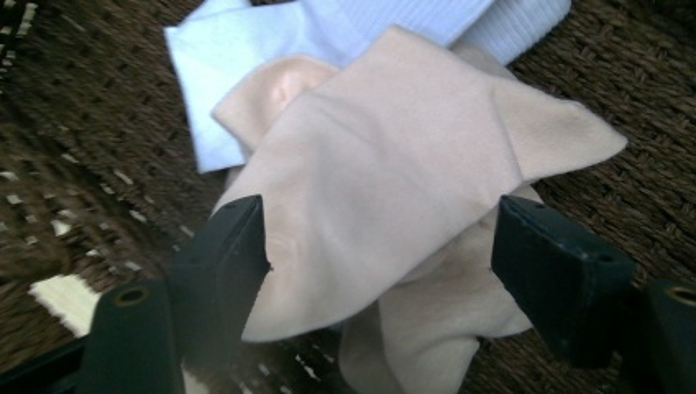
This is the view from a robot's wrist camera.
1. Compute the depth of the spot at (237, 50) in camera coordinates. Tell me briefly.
About 17.8 centimeters from the camera.
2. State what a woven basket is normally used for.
Holding or storing things
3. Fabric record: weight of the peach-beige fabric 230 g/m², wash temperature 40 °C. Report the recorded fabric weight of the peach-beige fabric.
230 g/m²
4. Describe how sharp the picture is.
Soft and slightly blurry
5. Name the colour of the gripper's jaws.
The gripper's jaws are black.
